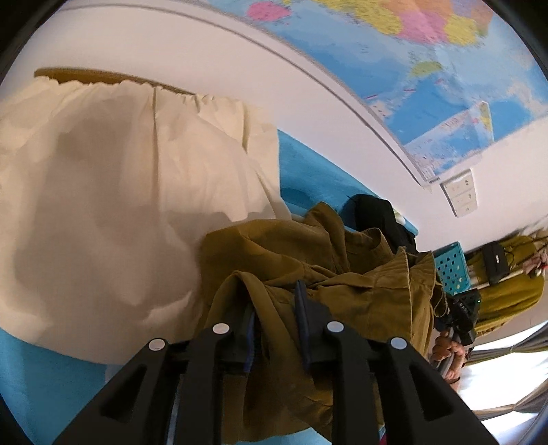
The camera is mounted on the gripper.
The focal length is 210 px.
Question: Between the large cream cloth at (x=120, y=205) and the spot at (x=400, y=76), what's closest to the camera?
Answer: The large cream cloth at (x=120, y=205)

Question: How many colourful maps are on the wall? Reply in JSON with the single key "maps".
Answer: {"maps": 1}

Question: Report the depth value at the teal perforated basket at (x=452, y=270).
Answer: 68.6cm

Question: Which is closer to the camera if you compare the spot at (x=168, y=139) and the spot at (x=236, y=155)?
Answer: The spot at (x=168, y=139)

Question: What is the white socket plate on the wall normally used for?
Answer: It is used for plugging in electrical devices to give them power.

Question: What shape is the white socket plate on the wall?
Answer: Rectangular

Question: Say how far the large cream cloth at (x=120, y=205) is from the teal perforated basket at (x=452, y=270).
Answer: 108.3cm

